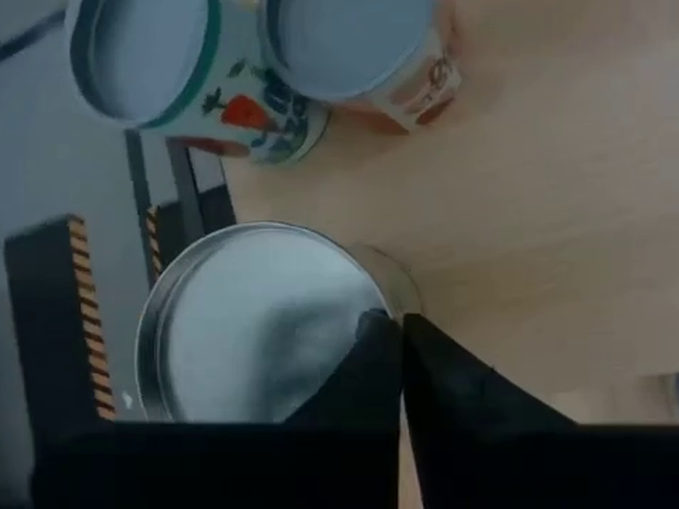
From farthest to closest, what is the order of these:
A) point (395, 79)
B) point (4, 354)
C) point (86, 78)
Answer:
point (4, 354) → point (86, 78) → point (395, 79)

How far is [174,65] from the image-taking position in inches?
6.16

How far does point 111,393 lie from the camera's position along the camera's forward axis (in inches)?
70.41

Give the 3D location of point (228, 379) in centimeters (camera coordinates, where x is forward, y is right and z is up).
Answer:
(13.8, -3.3, -3.7)

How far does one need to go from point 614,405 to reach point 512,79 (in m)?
0.231

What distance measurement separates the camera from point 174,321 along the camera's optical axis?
0.140m

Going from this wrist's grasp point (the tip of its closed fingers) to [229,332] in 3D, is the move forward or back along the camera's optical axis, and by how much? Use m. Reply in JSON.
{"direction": "forward", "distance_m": 0.030}

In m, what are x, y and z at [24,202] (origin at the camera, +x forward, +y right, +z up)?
(2.044, -1.354, 0.222)

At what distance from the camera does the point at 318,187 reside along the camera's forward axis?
219 millimetres

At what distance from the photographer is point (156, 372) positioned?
14.0 cm

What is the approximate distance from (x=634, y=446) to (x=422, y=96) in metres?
0.155

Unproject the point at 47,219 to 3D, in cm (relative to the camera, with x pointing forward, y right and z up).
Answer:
(196.9, -121.3, 14.4)

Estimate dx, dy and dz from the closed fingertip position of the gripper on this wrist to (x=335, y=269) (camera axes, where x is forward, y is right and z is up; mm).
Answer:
(20, -17, 16)

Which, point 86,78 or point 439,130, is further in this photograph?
point 439,130

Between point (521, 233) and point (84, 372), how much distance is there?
2.051 meters

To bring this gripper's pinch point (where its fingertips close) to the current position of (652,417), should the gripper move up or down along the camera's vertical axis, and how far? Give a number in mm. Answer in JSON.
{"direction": "down", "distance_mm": 85}

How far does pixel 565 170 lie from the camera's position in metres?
0.172

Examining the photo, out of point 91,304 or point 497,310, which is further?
point 91,304

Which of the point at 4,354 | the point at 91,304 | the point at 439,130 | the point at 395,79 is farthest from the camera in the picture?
the point at 4,354

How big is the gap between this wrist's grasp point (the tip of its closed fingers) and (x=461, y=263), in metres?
0.090

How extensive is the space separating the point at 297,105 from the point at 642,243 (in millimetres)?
144

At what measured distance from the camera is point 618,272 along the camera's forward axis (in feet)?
0.538

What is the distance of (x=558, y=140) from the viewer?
0.567 ft

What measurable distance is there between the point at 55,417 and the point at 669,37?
231.3 centimetres

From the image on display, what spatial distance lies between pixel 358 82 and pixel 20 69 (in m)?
2.467

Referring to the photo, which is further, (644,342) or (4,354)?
(4,354)

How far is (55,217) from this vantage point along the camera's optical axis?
6.365ft
